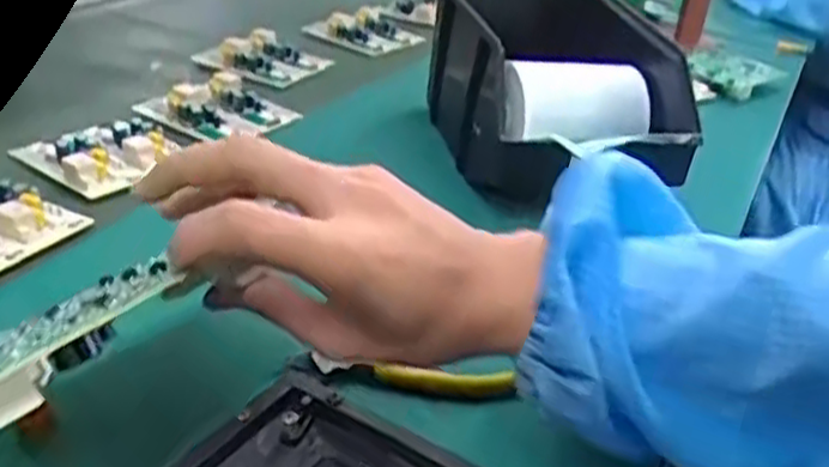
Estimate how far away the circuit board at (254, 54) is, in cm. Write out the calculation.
Edges: (191, 57), (333, 64)
Physical size ~ 13.6 cm
Size in pixels = sqrt((333 - 191)**2 + (64 - 57)**2) = 142 px
Focal length ~ 860 px
Depth = focal length * physical size / size in pixels = 860 * 13.6 / 142 = 82.4 cm
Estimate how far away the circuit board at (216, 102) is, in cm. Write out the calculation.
Edges: (132, 107), (302, 116)
Physical size ~ 13.9 cm
Size in pixels = sqrt((302 - 132)**2 + (116 - 107)**2) = 170 px
Depth = focal length * physical size / size in pixels = 860 * 13.9 / 170 = 70.3 cm
